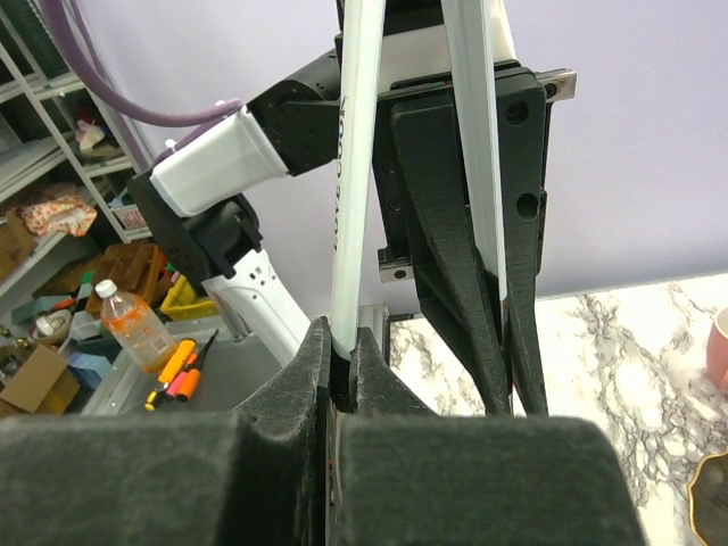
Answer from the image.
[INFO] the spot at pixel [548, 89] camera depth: 6.6 in.
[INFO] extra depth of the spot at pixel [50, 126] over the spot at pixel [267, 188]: 56.8 in.
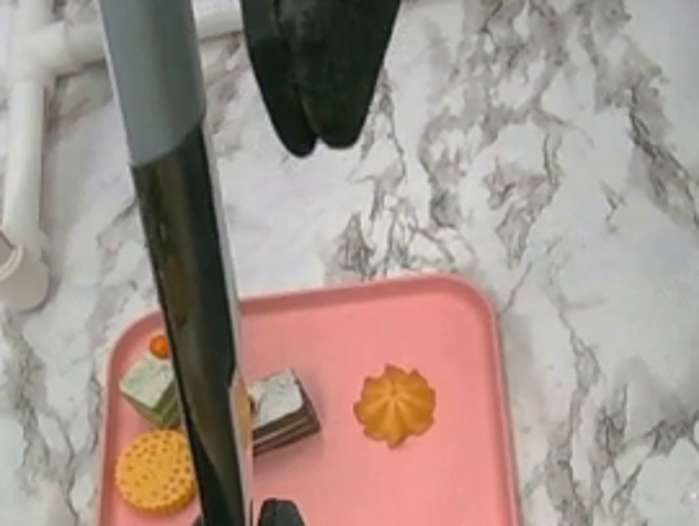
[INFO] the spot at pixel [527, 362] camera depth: 21.4 in.
